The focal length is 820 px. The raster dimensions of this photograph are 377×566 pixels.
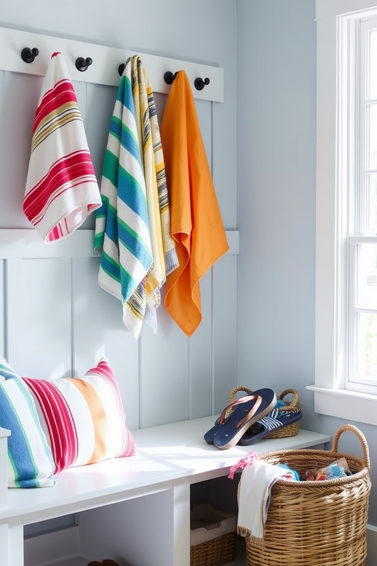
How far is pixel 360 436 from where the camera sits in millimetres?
2732

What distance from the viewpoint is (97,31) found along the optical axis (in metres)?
3.02

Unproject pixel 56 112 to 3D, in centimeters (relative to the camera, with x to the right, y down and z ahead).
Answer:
(-44, -57, 273)

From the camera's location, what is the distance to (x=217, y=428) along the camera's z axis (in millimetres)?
3002

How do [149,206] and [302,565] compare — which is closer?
[302,565]

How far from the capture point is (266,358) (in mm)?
3421

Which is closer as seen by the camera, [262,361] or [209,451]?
[209,451]

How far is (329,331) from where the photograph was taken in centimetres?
314

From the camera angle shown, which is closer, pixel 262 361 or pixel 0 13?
pixel 0 13

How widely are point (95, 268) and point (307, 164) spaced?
36.5 inches

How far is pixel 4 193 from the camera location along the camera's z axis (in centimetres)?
277

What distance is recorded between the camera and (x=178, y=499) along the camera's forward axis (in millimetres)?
2608

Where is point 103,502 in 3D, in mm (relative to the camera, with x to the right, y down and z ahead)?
(-256, 655, 2416)

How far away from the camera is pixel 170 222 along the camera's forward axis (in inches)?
122

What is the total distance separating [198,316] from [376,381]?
2.40 ft

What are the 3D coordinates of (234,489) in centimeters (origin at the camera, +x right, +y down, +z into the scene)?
(19, 84, 329)

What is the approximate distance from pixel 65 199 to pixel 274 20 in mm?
1270

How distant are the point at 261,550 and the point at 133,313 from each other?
96cm

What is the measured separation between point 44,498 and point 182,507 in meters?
0.53

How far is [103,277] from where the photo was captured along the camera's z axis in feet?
9.72

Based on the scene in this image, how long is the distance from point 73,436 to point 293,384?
109 centimetres
